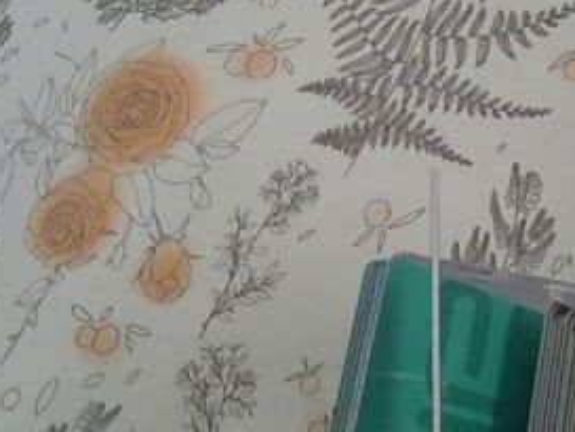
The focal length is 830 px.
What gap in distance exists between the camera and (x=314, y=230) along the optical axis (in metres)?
0.25

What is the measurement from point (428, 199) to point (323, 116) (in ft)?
0.14

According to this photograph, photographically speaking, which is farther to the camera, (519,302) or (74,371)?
(74,371)

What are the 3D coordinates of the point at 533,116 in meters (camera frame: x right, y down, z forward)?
(0.073, -0.029, 0.238)

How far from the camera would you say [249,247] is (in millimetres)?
250

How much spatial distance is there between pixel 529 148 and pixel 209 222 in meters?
0.10

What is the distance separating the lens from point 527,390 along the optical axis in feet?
0.54

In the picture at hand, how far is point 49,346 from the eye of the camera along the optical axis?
0.847ft

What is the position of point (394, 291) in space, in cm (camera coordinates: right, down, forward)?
(2.1, 1.5, 15.8)

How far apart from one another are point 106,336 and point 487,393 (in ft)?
0.43

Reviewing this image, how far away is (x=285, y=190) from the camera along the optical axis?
0.25 m

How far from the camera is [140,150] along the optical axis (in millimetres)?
275

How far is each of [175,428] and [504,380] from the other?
0.11 metres

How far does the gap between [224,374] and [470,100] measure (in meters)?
0.11

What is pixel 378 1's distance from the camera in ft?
0.88

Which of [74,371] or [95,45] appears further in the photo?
[95,45]

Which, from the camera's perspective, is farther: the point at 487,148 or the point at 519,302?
the point at 487,148

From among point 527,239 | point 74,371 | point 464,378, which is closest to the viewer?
point 464,378

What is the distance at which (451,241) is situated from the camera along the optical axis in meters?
0.23

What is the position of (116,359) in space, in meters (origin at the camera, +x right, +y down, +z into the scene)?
(-0.048, 0.042, 0.250)

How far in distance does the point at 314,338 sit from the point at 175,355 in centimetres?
4.1

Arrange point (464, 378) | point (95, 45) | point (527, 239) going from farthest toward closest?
1. point (95, 45)
2. point (527, 239)
3. point (464, 378)

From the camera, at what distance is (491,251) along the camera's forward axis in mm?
227
